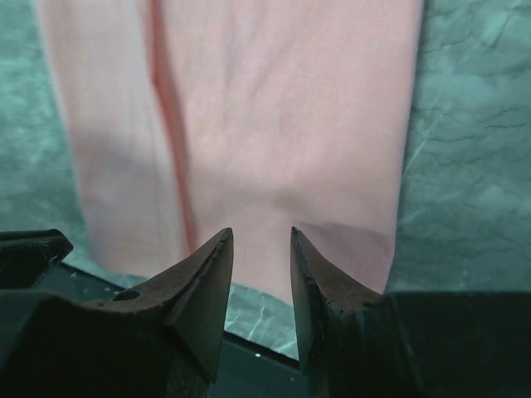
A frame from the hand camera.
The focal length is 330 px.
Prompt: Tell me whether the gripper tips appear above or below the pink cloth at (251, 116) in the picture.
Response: Below

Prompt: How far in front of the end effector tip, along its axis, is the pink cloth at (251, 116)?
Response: Around 5.9 cm

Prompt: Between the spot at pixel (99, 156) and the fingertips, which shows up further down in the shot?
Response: The fingertips

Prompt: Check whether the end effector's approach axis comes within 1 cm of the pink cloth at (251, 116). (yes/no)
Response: No

